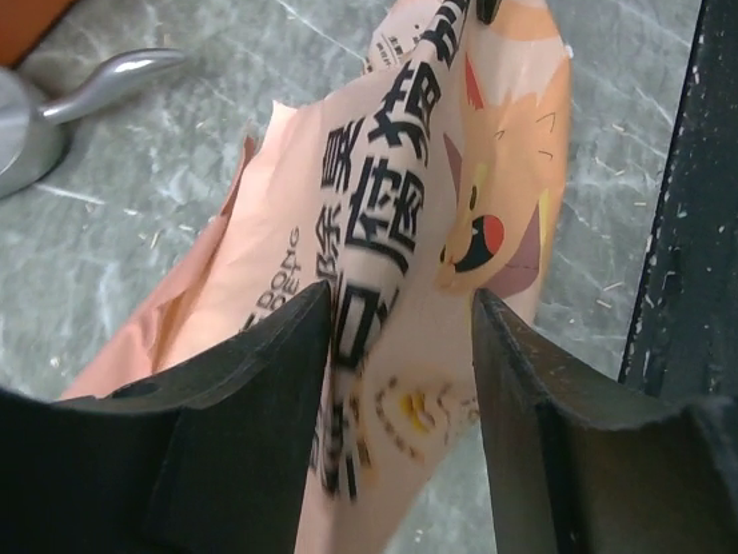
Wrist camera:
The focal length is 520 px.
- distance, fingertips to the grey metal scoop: 29 cm
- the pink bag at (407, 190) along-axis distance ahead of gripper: 2 cm
